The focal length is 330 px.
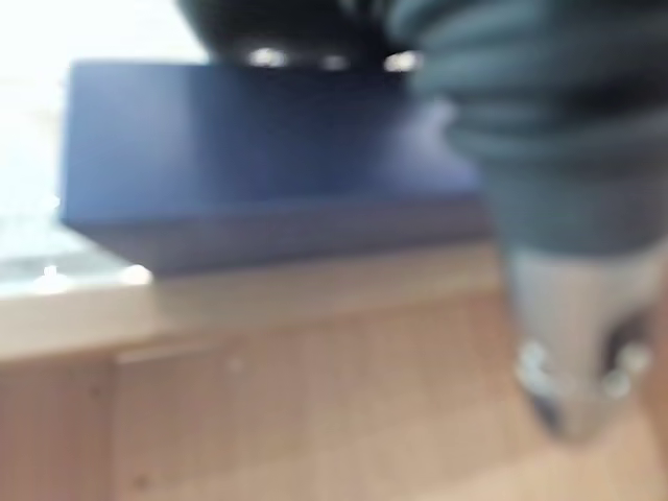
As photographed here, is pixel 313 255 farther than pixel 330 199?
Yes

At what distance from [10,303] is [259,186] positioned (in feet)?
0.335

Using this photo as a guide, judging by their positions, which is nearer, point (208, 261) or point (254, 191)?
point (254, 191)

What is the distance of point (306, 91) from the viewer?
8.6 centimetres

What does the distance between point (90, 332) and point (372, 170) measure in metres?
0.107

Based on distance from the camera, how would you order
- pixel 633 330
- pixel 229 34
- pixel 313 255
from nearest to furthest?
pixel 633 330, pixel 229 34, pixel 313 255

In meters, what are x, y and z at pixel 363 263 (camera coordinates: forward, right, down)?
(0.130, 0.009, -0.002)

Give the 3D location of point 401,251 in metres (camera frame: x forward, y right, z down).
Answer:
(0.133, 0.025, -0.008)

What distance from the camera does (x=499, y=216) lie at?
0.206 ft

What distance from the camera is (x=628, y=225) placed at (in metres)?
0.053

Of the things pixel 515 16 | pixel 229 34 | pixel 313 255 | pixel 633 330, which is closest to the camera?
pixel 515 16

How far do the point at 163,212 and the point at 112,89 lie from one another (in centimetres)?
3.3

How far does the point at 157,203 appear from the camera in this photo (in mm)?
73

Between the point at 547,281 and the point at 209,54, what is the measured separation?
10.7 centimetres

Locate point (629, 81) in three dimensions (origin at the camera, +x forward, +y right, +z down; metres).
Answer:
(0.045, 0.040, -0.026)

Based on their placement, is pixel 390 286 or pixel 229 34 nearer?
pixel 229 34

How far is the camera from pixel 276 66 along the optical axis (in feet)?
0.286

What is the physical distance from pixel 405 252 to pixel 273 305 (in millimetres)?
57

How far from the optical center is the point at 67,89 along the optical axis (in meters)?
0.075

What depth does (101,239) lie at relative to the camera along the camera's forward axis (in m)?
0.078

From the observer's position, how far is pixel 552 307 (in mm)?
66

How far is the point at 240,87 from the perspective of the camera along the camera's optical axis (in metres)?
0.083

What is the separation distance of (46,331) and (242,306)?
6.3 centimetres
